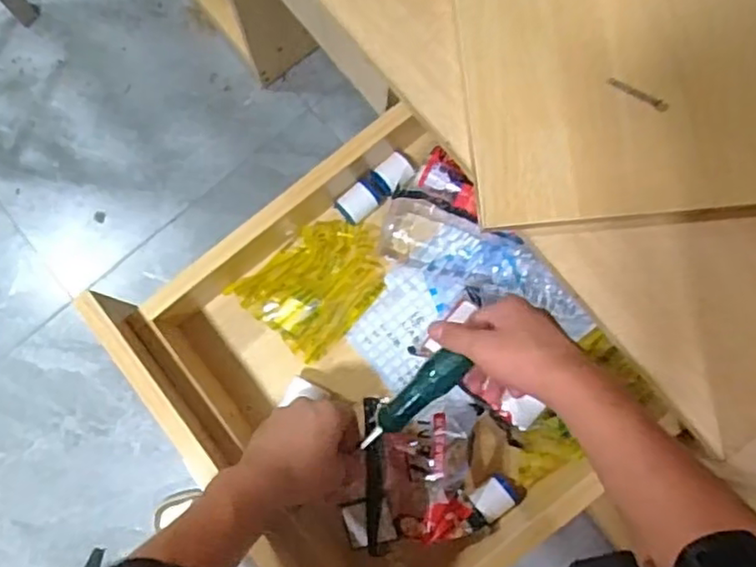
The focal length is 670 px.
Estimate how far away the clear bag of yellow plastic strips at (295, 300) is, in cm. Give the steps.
Endpoints: (375, 226), (280, 336)
Real span: about 13.2 cm
Span in the image = sqrt((375 - 280)^2 + (336 - 226)^2) = 145 px
Depth = focal length * real span / span in the image = 670 * 13.2 / 145 = 61.0 cm
